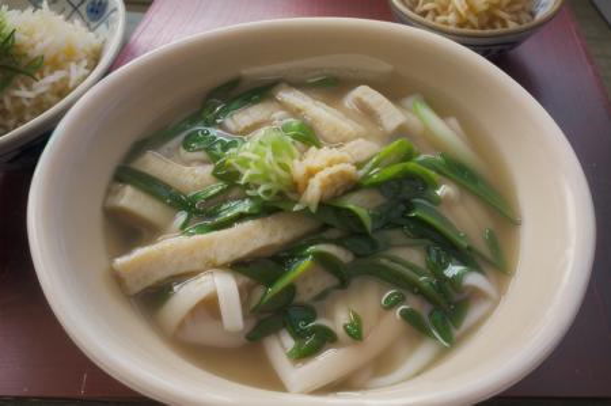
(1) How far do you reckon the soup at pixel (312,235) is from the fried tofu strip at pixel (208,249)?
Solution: 0.038 m
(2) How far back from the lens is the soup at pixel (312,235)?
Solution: I'd say 0.302 m.
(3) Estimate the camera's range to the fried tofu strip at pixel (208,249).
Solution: About 0.292 m.
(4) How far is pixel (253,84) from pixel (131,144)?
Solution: About 0.061 m apart.
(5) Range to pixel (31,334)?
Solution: About 0.307 m.
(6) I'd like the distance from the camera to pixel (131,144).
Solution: It's about 0.329 m away.
